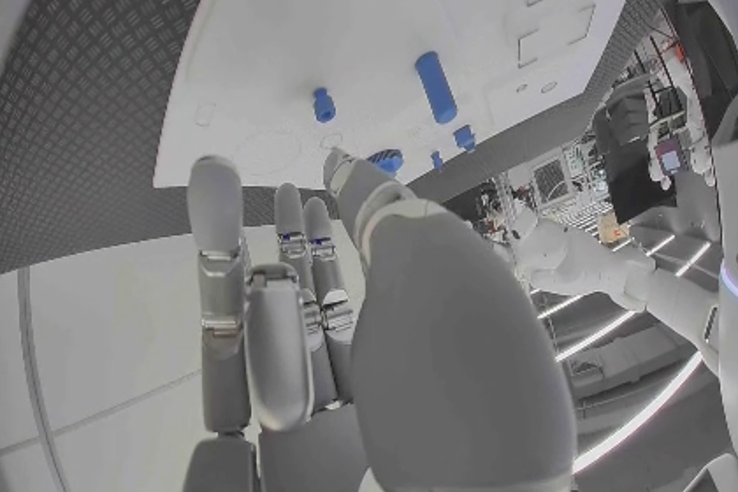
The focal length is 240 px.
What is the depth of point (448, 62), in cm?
15.7
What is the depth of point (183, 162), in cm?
14.6
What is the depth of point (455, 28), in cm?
12.7
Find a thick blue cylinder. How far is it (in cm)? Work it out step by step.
Pixel: (433, 78)
Opposite edges: (425, 55), (448, 121)
Apparent size = sqrt((448 - 425)^2 + (121 - 55)^2) = 70 px
Physical size: about 4.3 cm
Depth = focal length * physical size / apparent size = 240 * 4.3 / 70 = 14.7 cm
